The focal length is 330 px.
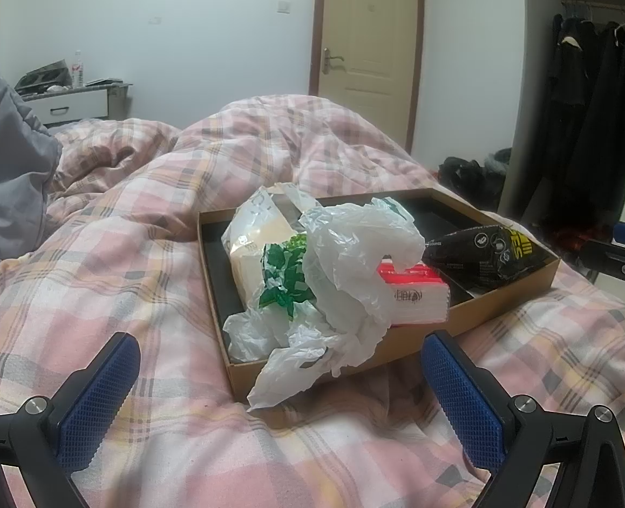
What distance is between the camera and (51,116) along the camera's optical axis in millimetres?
1242

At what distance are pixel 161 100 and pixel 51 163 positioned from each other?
6.090 feet

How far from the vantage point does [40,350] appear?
118mm

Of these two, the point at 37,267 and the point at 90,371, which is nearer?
the point at 90,371

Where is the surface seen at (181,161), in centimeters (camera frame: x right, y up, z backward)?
(-15.9, 11.3, -37.3)

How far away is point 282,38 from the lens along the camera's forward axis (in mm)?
1877

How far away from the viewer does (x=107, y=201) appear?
0.920 ft

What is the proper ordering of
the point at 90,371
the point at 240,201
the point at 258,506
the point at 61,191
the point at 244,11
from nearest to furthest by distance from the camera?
the point at 90,371, the point at 258,506, the point at 240,201, the point at 61,191, the point at 244,11

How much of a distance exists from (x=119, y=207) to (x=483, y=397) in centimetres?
31.7

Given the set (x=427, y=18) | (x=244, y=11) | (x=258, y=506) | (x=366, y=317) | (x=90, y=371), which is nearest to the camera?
(x=90, y=371)

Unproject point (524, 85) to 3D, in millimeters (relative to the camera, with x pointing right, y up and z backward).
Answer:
(851, 630, -977)

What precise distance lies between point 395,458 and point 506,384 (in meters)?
0.11

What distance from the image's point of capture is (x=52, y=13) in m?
1.19

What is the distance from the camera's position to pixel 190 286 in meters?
0.24

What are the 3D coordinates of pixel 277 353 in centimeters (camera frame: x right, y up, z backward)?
(-1.5, -4.6, -14.8)

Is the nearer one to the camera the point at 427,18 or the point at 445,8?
the point at 445,8

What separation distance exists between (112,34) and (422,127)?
2.37 m

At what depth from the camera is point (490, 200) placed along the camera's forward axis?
128.6 centimetres

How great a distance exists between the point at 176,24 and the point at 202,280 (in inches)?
83.42

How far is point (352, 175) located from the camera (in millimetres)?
595

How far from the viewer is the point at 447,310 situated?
0.617ft

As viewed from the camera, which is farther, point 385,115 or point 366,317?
point 385,115

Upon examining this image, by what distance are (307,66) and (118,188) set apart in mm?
2128
